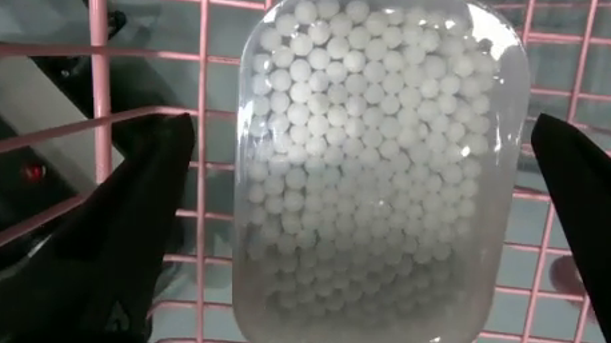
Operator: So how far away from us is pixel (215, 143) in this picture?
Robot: Looks like 83.6 centimetres.
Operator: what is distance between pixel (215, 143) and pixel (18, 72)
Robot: My estimate is 33.1 centimetres.
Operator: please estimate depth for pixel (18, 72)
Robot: Roughly 60.0 centimetres.
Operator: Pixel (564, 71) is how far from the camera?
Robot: About 70.9 centimetres from the camera.
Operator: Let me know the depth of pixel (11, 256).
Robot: Its depth is about 68.3 centimetres.
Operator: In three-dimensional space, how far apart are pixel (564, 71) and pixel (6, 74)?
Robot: About 84.9 centimetres apart.
